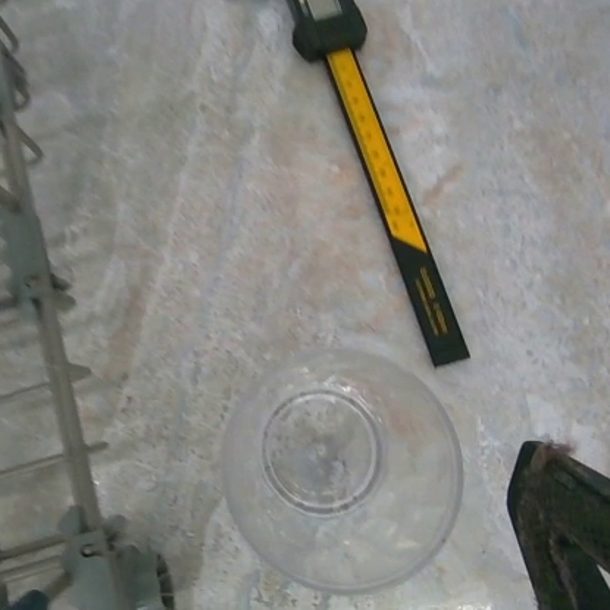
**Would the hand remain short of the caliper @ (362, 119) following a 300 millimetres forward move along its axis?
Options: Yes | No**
No

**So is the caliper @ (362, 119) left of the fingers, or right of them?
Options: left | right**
right

